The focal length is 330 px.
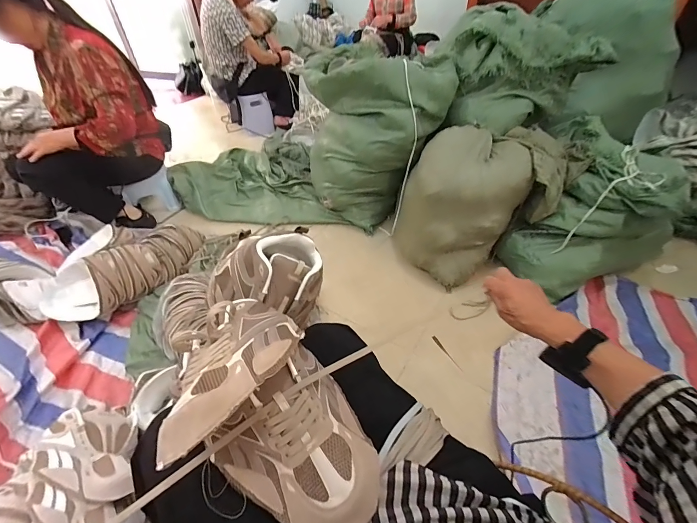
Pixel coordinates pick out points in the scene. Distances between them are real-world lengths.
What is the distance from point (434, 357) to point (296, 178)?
1.168 metres

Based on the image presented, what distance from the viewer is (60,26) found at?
3.572 ft

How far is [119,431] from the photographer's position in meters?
0.654

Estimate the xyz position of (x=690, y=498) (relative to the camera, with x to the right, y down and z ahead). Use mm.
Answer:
(280, 194, 266)

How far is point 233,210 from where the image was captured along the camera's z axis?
63.66 inches

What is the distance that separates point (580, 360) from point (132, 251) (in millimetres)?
1268

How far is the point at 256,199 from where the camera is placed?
1.613 meters

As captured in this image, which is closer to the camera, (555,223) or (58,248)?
(555,223)

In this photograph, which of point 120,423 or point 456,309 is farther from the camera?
point 456,309

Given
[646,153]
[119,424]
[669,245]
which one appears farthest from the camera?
[669,245]

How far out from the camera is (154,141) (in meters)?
1.387

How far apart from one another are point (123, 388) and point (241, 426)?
0.797 meters

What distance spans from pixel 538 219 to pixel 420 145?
502mm

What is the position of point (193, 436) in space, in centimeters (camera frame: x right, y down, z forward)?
(-12.7, 14.3, 26.6)

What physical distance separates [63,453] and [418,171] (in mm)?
1142

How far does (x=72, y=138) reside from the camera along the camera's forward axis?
118.4cm

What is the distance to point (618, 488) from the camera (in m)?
0.664

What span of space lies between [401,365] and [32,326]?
1.269 metres

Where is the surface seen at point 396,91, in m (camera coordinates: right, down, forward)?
(0.166, -0.587, 1.126)

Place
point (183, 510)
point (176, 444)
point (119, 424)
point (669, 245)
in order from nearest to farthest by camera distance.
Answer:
point (176, 444)
point (183, 510)
point (119, 424)
point (669, 245)

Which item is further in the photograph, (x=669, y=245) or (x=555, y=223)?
(x=669, y=245)

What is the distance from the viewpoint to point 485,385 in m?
0.940

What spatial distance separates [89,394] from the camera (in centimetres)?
93.8
